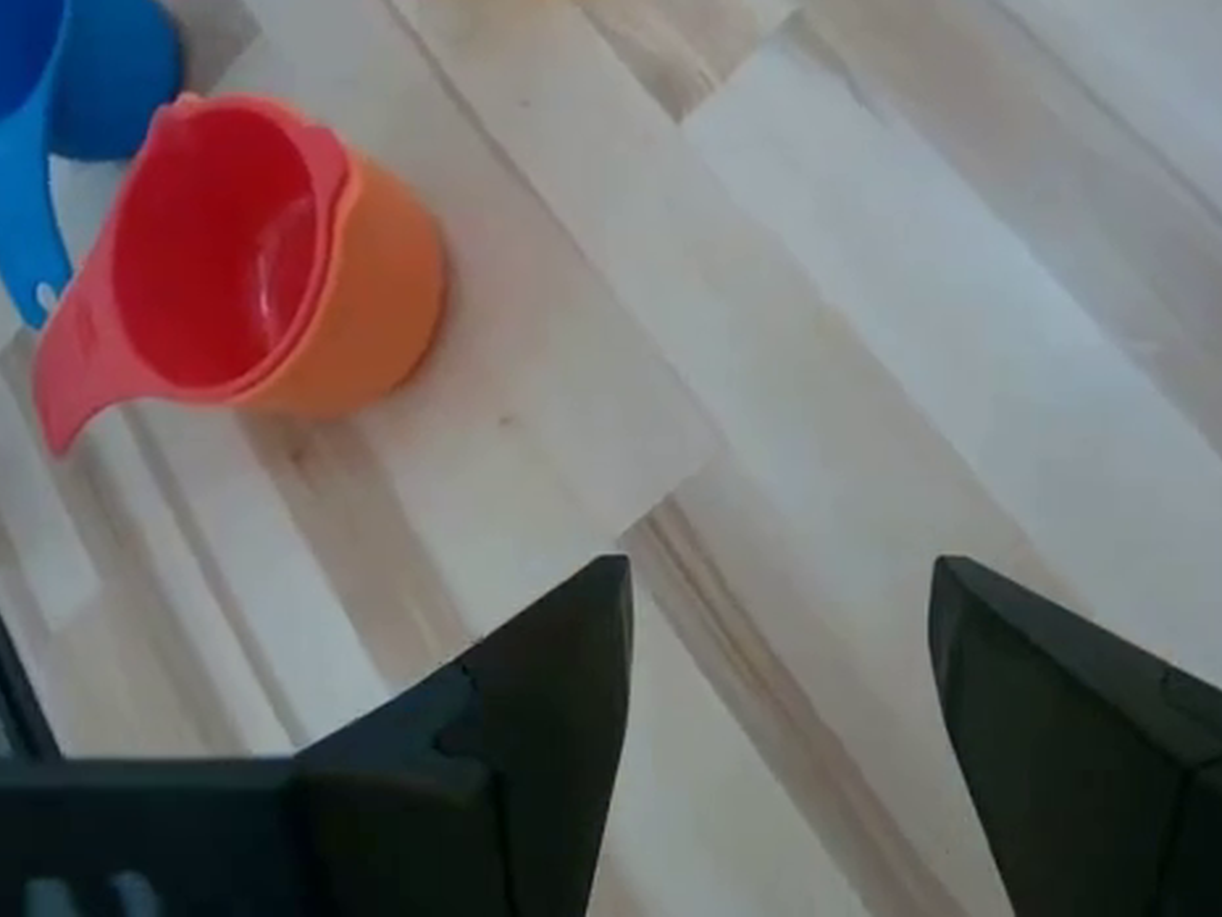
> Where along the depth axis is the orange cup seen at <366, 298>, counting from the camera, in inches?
Approximately 9.1 inches.
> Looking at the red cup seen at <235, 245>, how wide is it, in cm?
Probably around 10.5 centimetres.
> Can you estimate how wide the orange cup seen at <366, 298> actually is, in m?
I'd estimate 0.103 metres.
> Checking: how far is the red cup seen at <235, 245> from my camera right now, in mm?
Approximately 265 millimetres.
